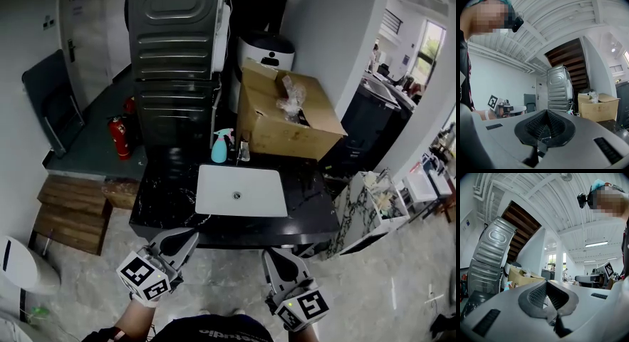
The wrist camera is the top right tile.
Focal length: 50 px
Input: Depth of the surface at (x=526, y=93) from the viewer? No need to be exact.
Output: 8 ft
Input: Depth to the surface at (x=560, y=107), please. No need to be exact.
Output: 3 ft
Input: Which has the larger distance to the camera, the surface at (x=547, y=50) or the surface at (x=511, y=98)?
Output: The surface at (x=511, y=98)
